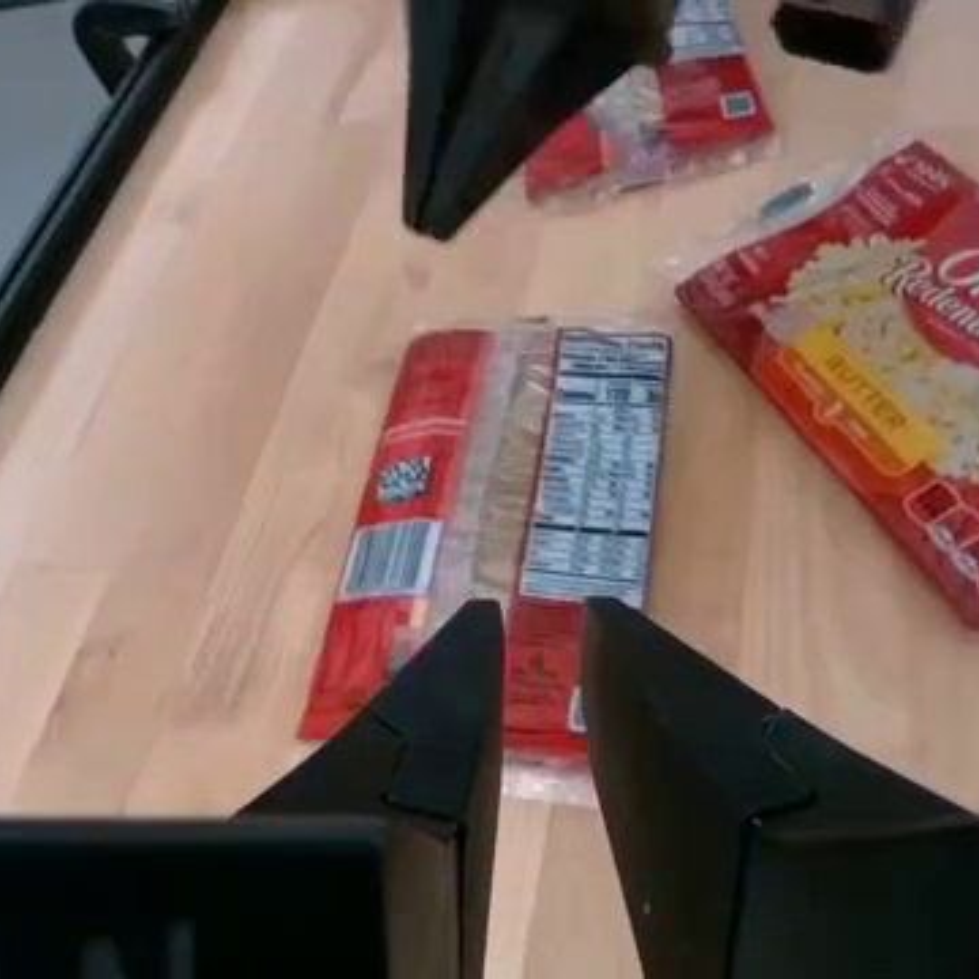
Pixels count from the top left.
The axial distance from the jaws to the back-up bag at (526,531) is 168 mm.
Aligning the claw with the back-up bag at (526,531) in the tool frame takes 9 mm to the right and 52 mm down.
